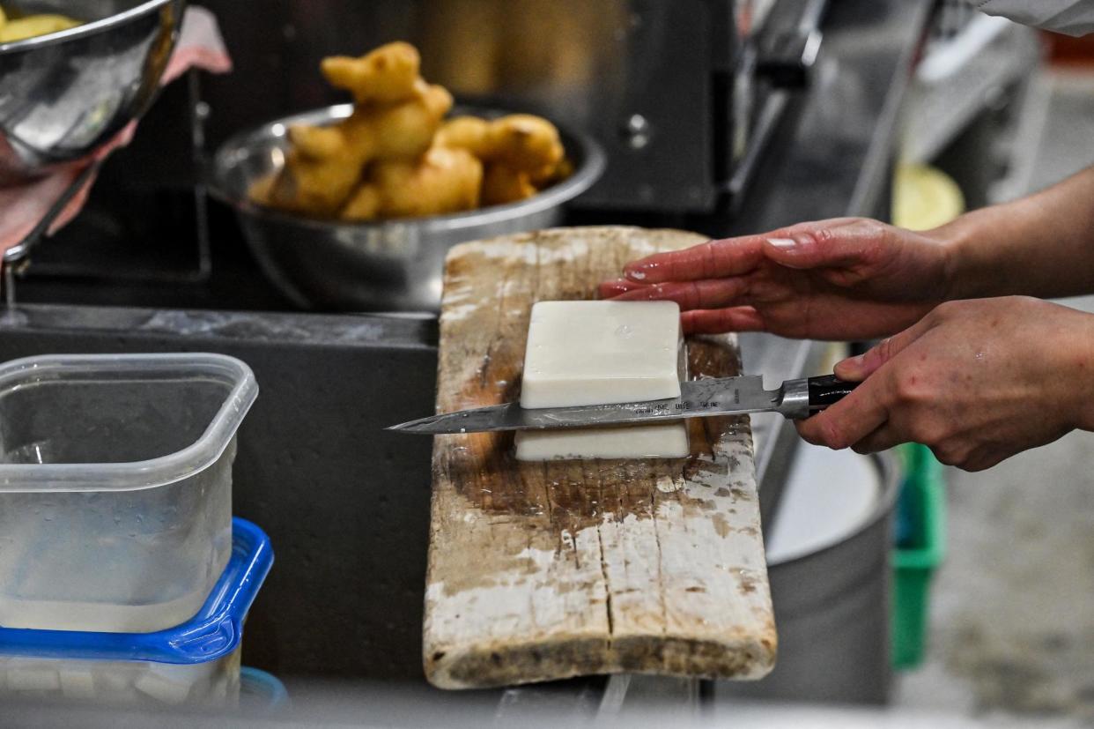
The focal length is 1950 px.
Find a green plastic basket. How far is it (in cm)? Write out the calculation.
Position in the image: (916, 553)
Endpoints: (907, 666), (925, 448)
Size in pixels = sqrt((925 - 907)^2 + (666 - 448)^2) = 219 px
Real size ≈ 25.0 cm
Depth = focal length * real size / size in pixels = 1950 * 25.0 / 219 = 222.6 cm
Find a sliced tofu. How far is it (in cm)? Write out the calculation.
Position in the image: (602, 375)
Endpoints: (547, 458), (652, 301)
Size in pixels = sqrt((652 - 547)^2 + (458 - 301)^2) = 189 px
Real size ≈ 11.0 cm
Depth = focal length * real size / size in pixels = 1950 * 11.0 / 189 = 113.5 cm
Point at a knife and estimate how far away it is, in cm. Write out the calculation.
Position in the image: (650, 411)
Endpoints: (391, 427), (857, 384)
Size in pixels = sqrt((857 - 391)^2 + (427 - 384)^2) = 468 px
Real size ≈ 27.3 cm
Depth = focal length * real size / size in pixels = 1950 * 27.3 / 468 = 113.8 cm
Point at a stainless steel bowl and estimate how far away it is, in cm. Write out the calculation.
Position in the image: (379, 245)
Endpoints: (244, 229), (559, 219)
Size in pixels = sqrt((559 - 244)^2 + (229 - 219)^2) = 315 px
Real size ≈ 23.5 cm
Depth = focal length * real size / size in pixels = 1950 * 23.5 / 315 = 145.5 cm
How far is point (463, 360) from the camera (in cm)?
121.9
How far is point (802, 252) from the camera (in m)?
1.24
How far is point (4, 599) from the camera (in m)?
1.12
